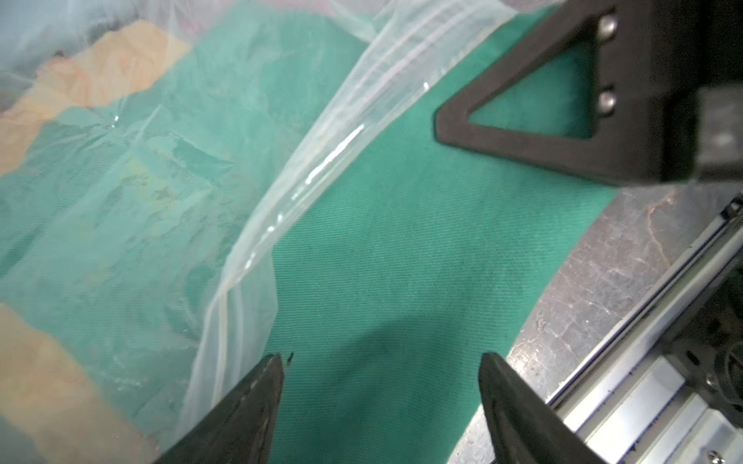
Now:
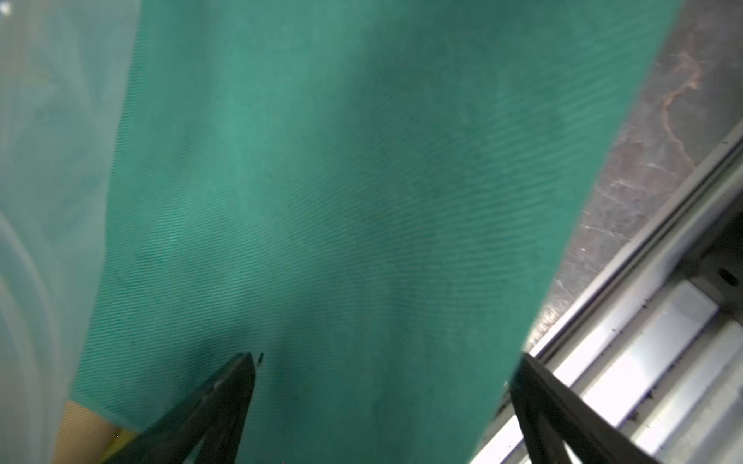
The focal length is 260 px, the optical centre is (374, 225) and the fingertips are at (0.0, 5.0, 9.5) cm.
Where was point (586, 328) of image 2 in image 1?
[587, 387]
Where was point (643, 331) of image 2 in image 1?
[630, 394]
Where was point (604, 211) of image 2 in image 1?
[604, 292]
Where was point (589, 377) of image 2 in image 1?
[589, 429]
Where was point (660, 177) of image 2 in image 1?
[645, 270]
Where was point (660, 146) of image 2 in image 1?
[645, 245]
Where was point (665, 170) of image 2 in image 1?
[649, 265]
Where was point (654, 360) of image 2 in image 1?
[638, 419]
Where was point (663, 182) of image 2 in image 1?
[647, 275]
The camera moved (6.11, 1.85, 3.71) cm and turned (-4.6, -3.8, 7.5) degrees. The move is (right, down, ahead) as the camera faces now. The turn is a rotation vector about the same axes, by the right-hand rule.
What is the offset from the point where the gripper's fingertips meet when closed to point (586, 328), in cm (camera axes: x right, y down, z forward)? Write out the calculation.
In image 1: (587, 387)
Lens distortion: small
Without the rotation = (587, 387) rotated by (4.6, 3.8, -7.5) degrees = (626, 338)
Disparity in x = 626 - 586 = 40 px
Pixels from centre = 626 - 374 = 252 px
Depth = (focal length * move right - pixels from centre * move ahead) / disparity = (260 * 6.11 - 252 * 3.71) / 40 = (1588.6 - 934.92) / 40 = 653.68 / 40 = 16.3 cm
Right of the camera: about 13.3 cm
Down from the camera: about 6.1 cm
From the fingertips = (right, down, depth) - fingertips = (13.3, 6.1, 16.3) - (0.0, 5.0, 9.5) = (13.3, 1.1, 6.8) cm
Is that point where the fingertips would close? no
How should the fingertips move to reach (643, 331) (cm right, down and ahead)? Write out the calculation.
In image 1: (630, 394)
Lens distortion: small
Without the rotation = (630, 394) rotated by (4.6, 3.8, -7.5) degrees = (673, 340)
Disparity in x = 673 - 643 = 30 px
Pixels from centre = 673 - 374 = 299 px
Depth = (focal length * move right - pixels from centre * move ahead) / disparity = (260 * 6.11 - 299 * 3.71) / 30 = (1588.6 - 1109.29) / 30 = 479.31 / 30 = 16.0 cm
Right of the camera: about 16.6 cm
Down from the camera: about 6.1 cm
From the fingertips = (right, down, depth) - fingertips = (16.6, 6.1, 16.0) - (0.0, 5.0, 9.5) = (16.6, 1.1, 6.5) cm
Is that point where the fingertips would close? no
